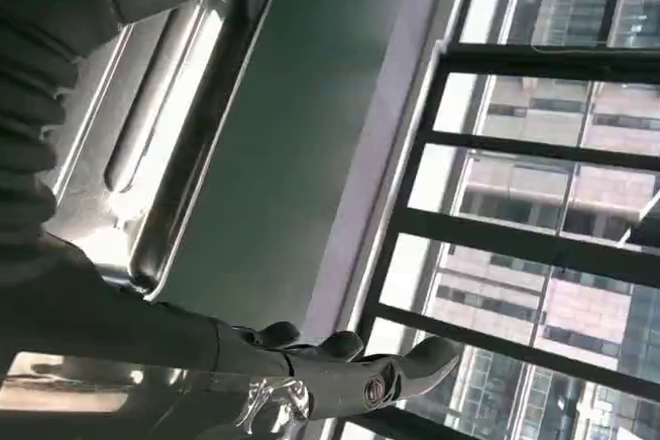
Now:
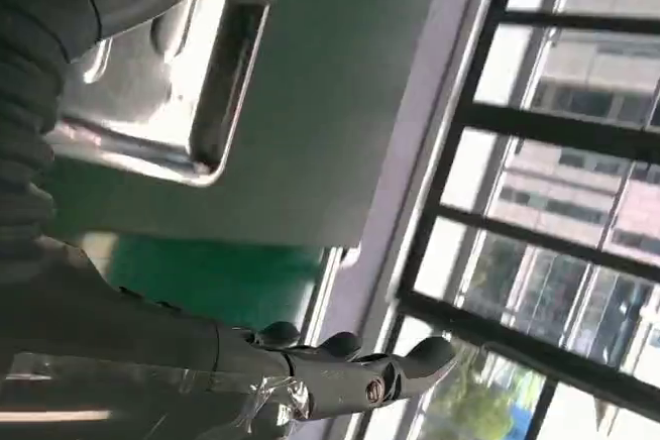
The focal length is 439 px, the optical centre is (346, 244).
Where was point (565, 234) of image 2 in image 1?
[500, 331]
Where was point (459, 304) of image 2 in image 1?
[402, 406]
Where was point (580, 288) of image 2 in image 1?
[518, 384]
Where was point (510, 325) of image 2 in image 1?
[454, 426]
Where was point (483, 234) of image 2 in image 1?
[422, 332]
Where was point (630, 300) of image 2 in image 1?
[566, 395]
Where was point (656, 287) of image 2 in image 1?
[587, 381]
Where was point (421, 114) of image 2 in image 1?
[360, 218]
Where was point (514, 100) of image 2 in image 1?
[444, 206]
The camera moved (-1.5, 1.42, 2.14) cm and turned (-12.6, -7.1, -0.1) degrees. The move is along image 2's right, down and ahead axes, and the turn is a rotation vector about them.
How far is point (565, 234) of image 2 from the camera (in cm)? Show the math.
Match in image 1: (500, 331)
Lens distortion: small
With the camera's turn undone = (500, 331) rotated by (12.6, 7.1, 0.1) degrees = (561, 236)
Shift in x = 561 - 565 = -4 px, too small to triangulate
Depth by eye ≈ 219.9 cm
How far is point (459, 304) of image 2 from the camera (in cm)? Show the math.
Match in image 1: (402, 406)
Lens distortion: small
With the camera's turn undone = (402, 406) rotated by (12.6, 7.1, 0.1) degrees = (454, 305)
Shift in x = 454 - 459 = -5 px, too small to triangulate
Depth by eye ≈ 244.1 cm
